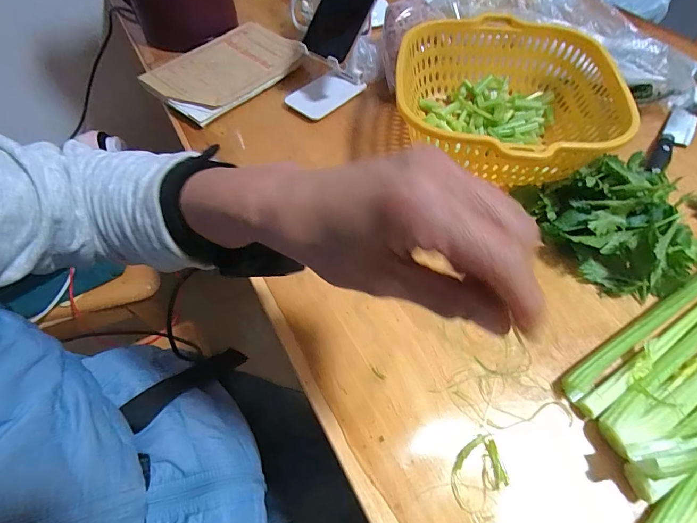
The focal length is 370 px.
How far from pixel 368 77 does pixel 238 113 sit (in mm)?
194

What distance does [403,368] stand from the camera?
0.31 meters

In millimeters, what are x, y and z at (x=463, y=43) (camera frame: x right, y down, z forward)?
(151, -287, 485)

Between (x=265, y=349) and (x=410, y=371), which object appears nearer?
(x=410, y=371)

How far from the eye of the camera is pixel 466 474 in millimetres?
270

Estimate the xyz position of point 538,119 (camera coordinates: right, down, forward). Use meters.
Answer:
(0.238, -0.179, 0.465)

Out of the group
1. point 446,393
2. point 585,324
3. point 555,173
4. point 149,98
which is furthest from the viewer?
point 149,98

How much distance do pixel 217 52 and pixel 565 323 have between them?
59.5cm

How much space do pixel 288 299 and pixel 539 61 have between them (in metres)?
0.45

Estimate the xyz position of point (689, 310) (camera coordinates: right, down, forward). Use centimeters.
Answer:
(30.7, 4.4, 33.8)

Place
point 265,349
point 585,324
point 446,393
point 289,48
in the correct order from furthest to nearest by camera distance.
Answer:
point 265,349
point 289,48
point 585,324
point 446,393

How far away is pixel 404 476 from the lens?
272mm

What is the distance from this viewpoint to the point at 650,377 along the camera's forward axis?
0.974ft

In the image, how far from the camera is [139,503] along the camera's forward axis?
0.22m

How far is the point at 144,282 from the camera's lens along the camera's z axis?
0.75 m

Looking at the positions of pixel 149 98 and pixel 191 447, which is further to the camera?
pixel 149 98

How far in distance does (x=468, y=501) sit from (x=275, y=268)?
212 millimetres

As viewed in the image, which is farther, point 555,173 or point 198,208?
point 555,173

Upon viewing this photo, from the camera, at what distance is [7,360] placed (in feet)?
0.63

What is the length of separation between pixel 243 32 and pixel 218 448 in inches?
24.05

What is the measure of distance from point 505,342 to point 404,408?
106mm

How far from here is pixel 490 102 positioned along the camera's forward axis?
1.551 ft

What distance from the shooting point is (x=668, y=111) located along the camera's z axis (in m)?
0.49
